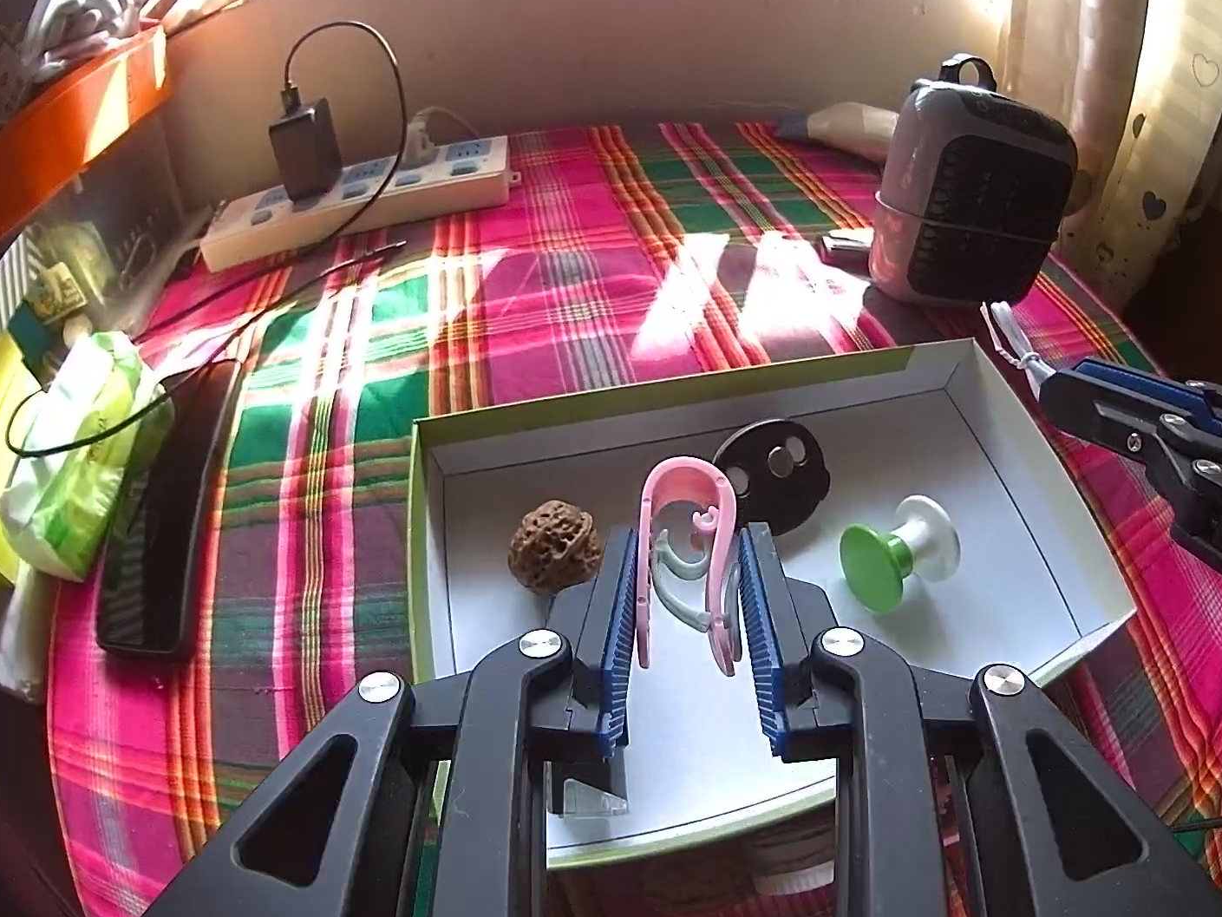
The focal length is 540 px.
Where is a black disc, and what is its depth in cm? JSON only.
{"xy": [775, 479], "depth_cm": 19.0}
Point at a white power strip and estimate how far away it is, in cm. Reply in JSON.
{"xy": [351, 199], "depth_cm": 29.4}
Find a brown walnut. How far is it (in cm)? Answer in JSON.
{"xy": [552, 548], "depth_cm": 15.5}
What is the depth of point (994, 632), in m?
0.169
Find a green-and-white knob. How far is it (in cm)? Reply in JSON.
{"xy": [897, 553], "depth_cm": 15.9}
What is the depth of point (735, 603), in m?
0.108
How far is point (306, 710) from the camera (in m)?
0.128
